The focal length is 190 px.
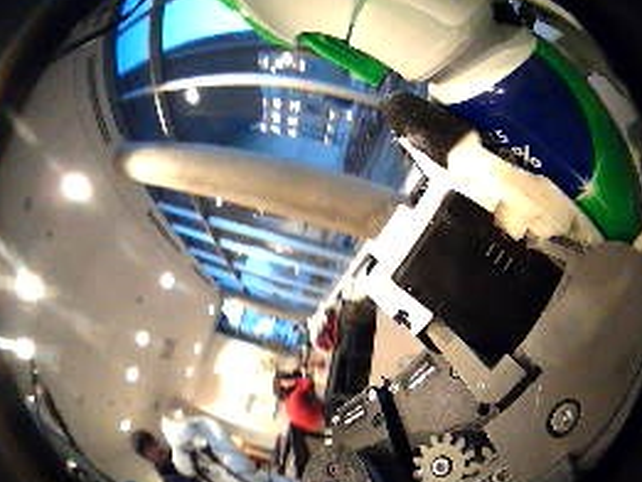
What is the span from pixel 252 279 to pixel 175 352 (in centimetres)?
318.9

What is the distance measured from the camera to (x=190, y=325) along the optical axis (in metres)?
4.634

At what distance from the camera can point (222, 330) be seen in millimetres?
5837

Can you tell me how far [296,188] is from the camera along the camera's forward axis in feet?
5.400

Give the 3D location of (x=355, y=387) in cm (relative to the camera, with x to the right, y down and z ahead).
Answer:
(43.5, 192.2, 199.6)

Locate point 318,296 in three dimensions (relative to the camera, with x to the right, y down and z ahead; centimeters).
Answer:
(-8.0, 163.7, 537.0)

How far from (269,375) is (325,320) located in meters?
4.966

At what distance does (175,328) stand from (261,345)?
9.333 ft

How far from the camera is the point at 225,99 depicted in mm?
2330

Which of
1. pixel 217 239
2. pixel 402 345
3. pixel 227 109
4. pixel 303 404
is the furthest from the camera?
pixel 217 239

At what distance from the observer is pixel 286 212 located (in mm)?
1816

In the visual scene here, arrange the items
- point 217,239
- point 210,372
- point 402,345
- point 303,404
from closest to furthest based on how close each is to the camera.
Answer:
point 402,345, point 303,404, point 217,239, point 210,372

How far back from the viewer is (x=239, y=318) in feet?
19.975

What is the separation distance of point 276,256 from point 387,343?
3.732m

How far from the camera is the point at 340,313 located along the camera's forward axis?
1705 millimetres

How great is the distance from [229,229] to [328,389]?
359.8cm

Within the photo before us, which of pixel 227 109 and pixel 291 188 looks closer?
pixel 291 188

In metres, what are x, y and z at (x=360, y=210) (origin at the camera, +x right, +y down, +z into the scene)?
(0.354, -0.281, 1.658)

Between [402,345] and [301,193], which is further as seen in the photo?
[301,193]

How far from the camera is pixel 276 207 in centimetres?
178.2

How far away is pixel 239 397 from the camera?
4273mm

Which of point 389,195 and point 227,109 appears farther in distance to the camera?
point 227,109

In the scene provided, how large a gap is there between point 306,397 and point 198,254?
4.769 m
